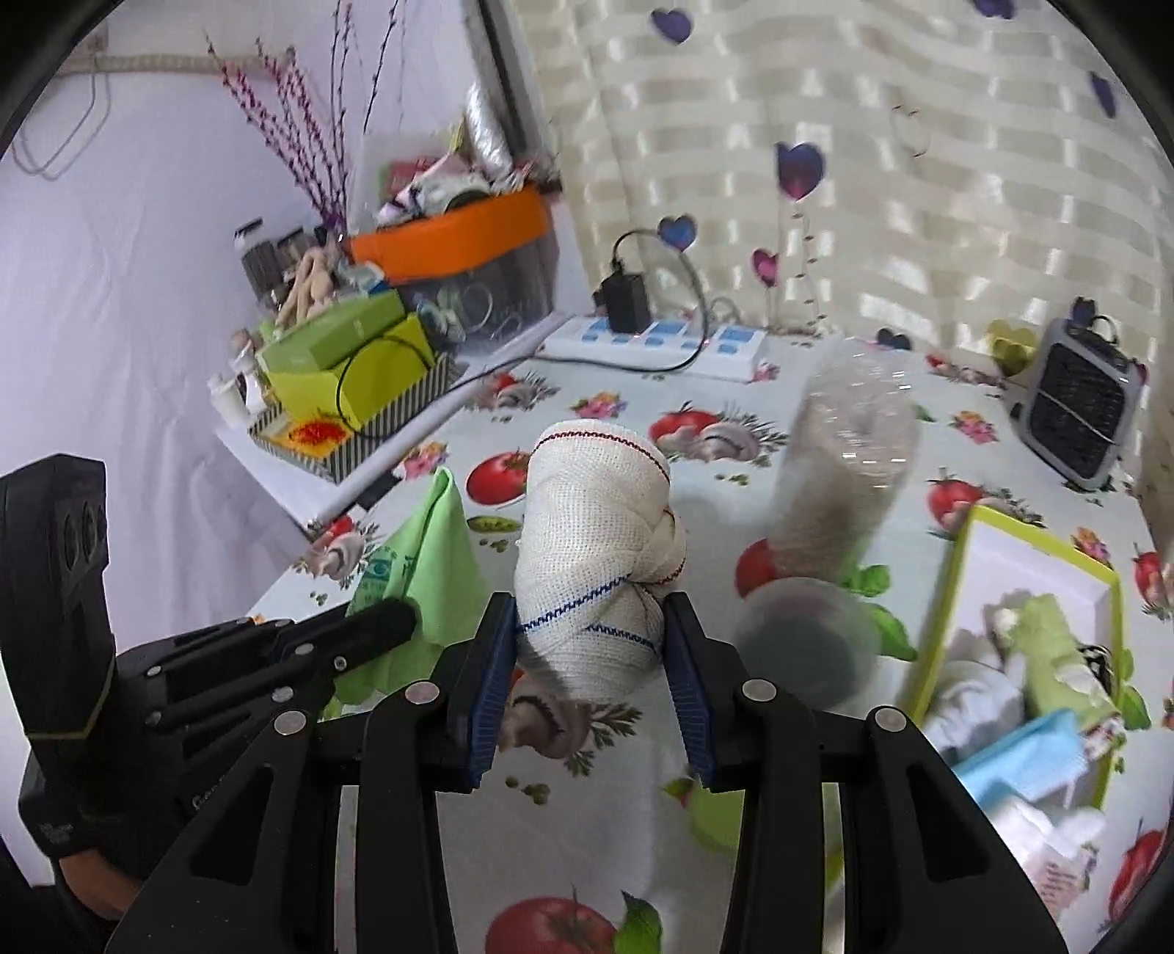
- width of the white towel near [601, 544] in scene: 5 cm
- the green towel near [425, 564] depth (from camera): 17 cm
